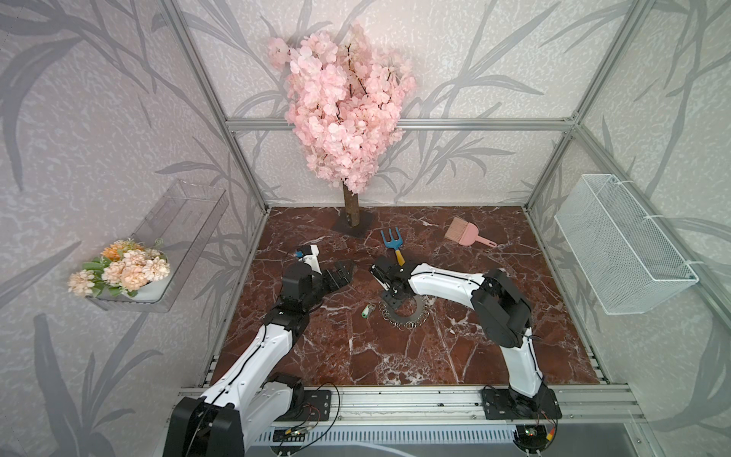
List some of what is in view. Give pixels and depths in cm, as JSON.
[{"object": "key with green tag", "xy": [370, 307], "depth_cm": 93.0}, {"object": "pink cherry blossom tree", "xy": [345, 116], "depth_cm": 76.1}]
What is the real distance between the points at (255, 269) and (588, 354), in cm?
112.8
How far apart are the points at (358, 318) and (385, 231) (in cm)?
37.2
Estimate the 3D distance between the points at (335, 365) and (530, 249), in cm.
82.8
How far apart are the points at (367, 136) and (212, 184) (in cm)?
57.8
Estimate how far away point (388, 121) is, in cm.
76.8
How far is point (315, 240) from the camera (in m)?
1.111
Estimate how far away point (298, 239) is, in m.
1.135
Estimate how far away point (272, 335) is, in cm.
55.4
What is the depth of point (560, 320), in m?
0.907
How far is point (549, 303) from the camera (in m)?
0.945
